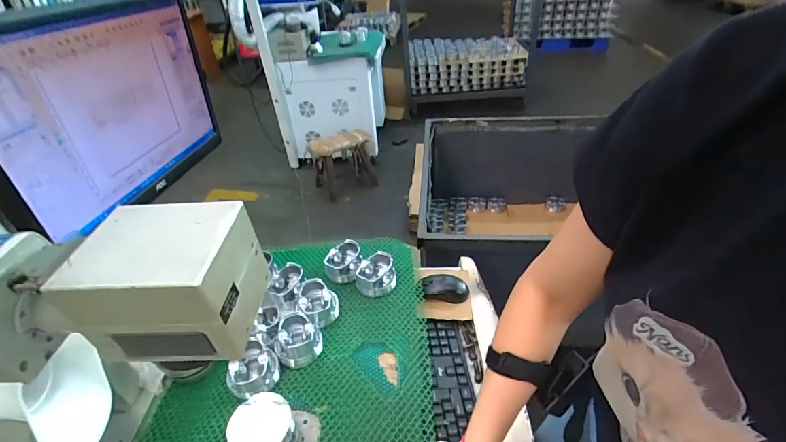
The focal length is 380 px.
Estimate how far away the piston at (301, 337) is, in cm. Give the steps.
Endpoints: (299, 311), (299, 368)
Physical size ≈ 9.9 cm
Size in pixels = 368 − 311 = 57 px
Distance from the camera = focal length × physical size ÷ size in pixels = 380 × 9.9 ÷ 57 = 66.0 cm
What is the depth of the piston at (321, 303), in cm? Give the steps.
Endpoints: (300, 286), (337, 318)
Physical size ≈ 9.3 cm
Size in pixels = √((337 − 300)² + (318 − 286)²) = 49 px
Distance from the camera = focal length × physical size ÷ size in pixels = 380 × 9.3 ÷ 49 = 72.1 cm
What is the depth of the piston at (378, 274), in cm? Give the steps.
Endpoints: (377, 251), (377, 297)
Physical size ≈ 9.4 cm
Size in pixels = 297 − 251 = 46 px
Distance from the camera = focal length × physical size ÷ size in pixels = 380 × 9.4 ÷ 46 = 77.7 cm
